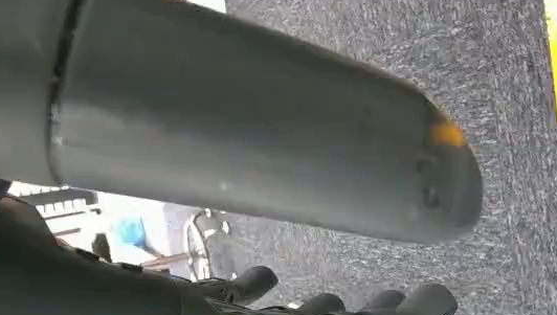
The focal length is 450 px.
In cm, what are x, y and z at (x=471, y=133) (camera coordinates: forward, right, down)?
(67.6, 29.8, -3.7)

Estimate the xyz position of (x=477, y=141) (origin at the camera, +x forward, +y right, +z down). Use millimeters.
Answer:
(668, 305, -24)

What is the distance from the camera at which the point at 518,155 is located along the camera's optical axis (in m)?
0.612

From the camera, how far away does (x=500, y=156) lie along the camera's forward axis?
637 mm

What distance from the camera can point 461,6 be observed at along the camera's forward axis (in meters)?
0.663

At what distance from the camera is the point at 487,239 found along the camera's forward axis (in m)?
0.678

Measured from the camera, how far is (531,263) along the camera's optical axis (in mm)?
615

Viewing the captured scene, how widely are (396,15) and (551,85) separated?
0.307 meters

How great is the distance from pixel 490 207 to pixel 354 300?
467mm

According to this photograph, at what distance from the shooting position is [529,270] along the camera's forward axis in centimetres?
62.1

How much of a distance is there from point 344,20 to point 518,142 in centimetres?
43.6

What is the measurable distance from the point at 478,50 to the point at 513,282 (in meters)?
0.351

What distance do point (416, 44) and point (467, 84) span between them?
124 mm

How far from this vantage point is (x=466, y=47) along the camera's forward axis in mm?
663

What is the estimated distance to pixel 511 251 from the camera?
0.643 metres

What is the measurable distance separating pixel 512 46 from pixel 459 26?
98 millimetres

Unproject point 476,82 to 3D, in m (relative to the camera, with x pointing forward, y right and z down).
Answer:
(0.656, 0.296, -0.113)

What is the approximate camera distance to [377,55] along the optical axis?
0.836 meters
